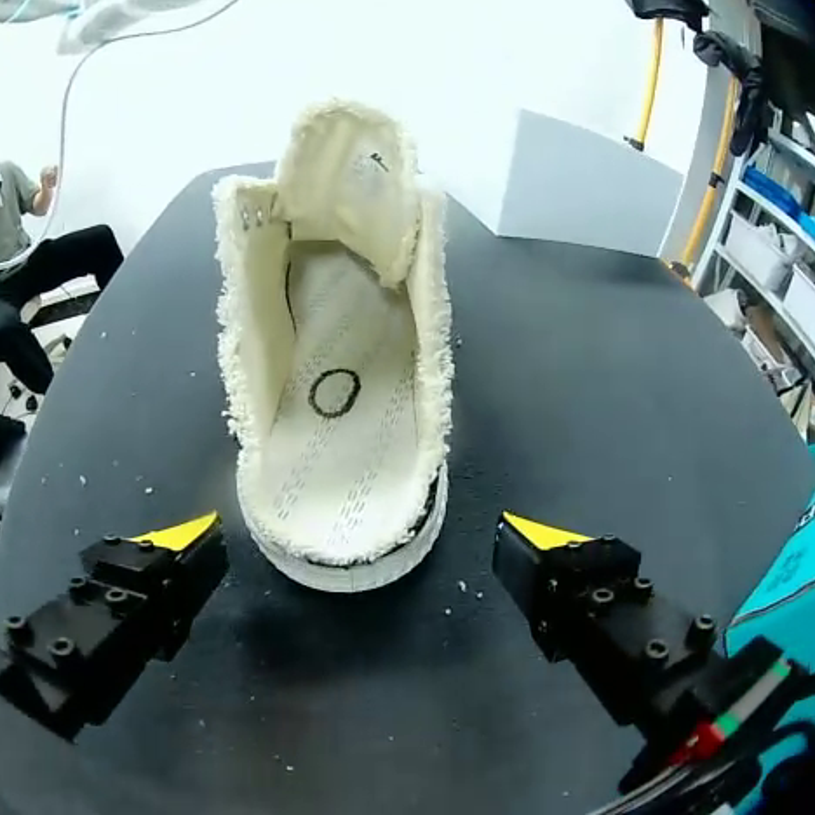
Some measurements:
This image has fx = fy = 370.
Does the shoe near x=330, y=328 fit in 3 centimetres of space side to side?
=> No
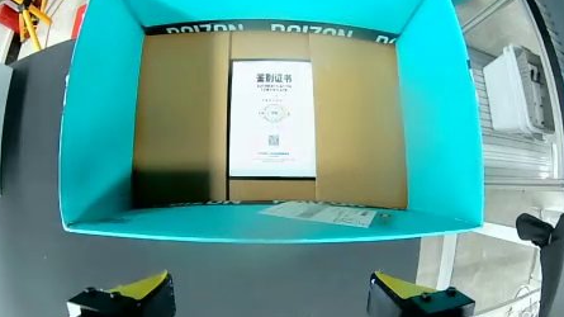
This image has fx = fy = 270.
Does the printed white sheet near x=273, y=117 fit in 9 centimetres of space side to side?
=> No
